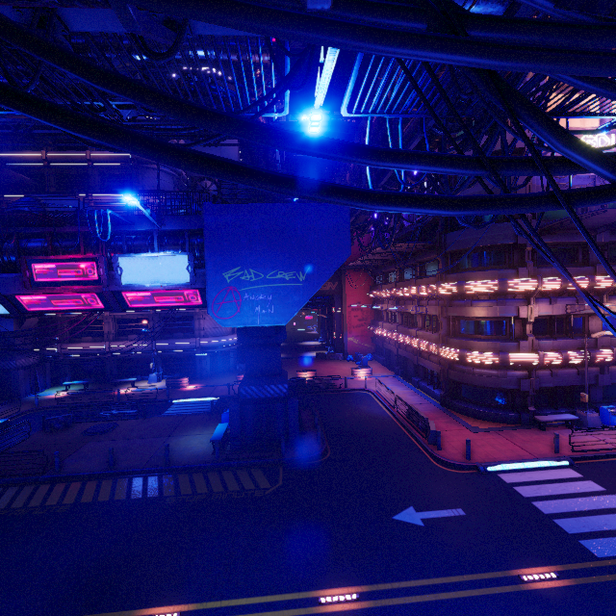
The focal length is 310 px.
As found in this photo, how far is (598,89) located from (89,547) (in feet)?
56.5

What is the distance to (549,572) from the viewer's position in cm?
962

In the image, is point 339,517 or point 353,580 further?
point 339,517

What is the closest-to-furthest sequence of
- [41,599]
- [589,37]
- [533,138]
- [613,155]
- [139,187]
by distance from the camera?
1. [589,37]
2. [613,155]
3. [533,138]
4. [41,599]
5. [139,187]

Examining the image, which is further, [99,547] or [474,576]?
[99,547]

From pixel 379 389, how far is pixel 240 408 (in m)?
15.3

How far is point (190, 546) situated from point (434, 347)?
1986 cm

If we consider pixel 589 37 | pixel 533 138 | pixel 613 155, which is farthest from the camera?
pixel 533 138

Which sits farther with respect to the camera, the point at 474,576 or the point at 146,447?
the point at 146,447

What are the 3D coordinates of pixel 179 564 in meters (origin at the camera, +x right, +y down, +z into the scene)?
(-4.34, 8.67, 10.41)

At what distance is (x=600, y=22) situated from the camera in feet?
7.38

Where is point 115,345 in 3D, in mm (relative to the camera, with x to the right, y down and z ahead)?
(-21421, 4113, 34188)

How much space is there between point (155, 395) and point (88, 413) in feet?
17.6

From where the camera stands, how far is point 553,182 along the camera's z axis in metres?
2.18

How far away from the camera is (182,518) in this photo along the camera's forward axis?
12.6 m

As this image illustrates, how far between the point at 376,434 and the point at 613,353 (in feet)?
51.8

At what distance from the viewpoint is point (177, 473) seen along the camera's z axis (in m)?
16.1

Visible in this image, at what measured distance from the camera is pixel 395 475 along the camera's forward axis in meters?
15.1

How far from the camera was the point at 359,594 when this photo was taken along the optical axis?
9133 mm

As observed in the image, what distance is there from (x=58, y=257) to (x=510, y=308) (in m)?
25.5

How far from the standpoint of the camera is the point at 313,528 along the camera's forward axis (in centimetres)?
1180

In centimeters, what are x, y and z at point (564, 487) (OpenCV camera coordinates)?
(1145, 801, 1375)

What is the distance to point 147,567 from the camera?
407 inches
